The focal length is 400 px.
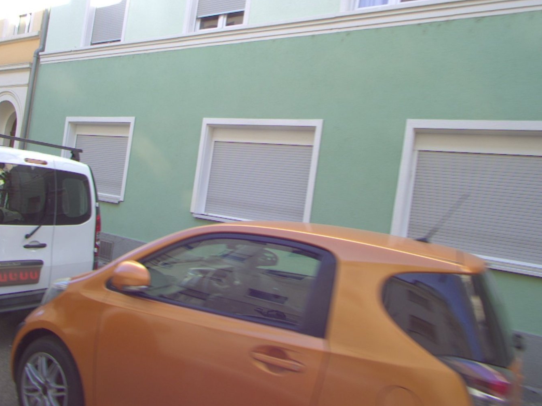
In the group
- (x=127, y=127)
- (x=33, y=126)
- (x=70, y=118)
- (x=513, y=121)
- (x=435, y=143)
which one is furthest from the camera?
(x=33, y=126)

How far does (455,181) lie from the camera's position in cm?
529

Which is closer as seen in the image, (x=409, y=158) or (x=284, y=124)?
(x=409, y=158)

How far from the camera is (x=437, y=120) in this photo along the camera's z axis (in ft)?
17.3

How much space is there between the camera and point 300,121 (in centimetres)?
606

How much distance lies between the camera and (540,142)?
194 inches

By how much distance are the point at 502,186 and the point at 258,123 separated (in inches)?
134

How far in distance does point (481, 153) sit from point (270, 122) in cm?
291

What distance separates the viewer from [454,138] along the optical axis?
5311mm

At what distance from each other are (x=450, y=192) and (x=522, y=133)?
985 mm

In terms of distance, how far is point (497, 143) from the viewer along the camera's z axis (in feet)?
16.7

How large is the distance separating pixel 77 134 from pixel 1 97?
10.3 ft

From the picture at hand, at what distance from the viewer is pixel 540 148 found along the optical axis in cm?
493

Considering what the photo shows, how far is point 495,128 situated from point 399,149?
1078mm

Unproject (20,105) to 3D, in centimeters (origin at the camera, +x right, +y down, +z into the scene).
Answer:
(-620, -232, 941)

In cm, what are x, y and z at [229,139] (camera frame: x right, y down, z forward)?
(-73, -106, 687)

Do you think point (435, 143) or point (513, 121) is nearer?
point (513, 121)

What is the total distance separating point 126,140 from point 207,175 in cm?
227

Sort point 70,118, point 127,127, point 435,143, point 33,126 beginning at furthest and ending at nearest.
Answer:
point 33,126
point 70,118
point 127,127
point 435,143

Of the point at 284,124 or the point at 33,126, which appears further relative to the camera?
the point at 33,126

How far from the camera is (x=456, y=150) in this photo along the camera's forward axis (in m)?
5.30

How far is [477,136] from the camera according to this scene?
5199 mm

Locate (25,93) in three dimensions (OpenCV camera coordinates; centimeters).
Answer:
(-609, -262, 942)
